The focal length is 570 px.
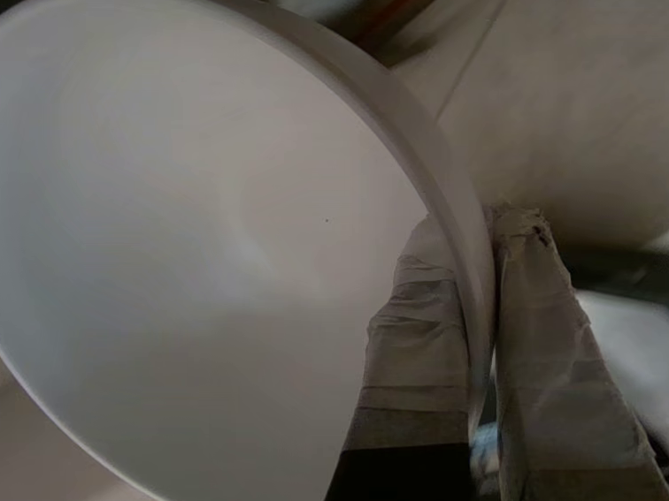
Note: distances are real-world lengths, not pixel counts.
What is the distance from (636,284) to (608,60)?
24.7cm

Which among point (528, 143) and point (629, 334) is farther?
point (528, 143)

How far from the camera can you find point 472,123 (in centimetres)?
64.6

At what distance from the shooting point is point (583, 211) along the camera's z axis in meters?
0.648

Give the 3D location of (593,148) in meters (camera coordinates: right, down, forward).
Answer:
(0.293, -0.116, 0.606)

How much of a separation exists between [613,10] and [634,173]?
18.1cm

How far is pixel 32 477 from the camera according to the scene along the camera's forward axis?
0.977 metres

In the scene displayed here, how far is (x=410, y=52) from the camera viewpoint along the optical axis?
2.054 ft

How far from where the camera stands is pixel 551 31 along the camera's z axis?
1.827 ft

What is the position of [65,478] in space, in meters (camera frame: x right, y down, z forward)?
(-0.431, 0.373, 1.003)

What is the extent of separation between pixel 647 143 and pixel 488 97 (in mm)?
183

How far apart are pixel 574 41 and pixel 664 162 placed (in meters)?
0.167

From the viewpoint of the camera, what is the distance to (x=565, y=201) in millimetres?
651

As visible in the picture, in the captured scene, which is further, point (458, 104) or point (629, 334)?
point (458, 104)

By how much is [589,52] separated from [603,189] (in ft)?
0.527

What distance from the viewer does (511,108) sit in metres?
0.617

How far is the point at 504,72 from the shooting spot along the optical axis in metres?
0.601

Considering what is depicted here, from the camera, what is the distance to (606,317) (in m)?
0.452

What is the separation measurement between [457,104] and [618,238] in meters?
0.252

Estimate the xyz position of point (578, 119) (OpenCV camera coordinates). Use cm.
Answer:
(27.1, -14.7, 59.8)
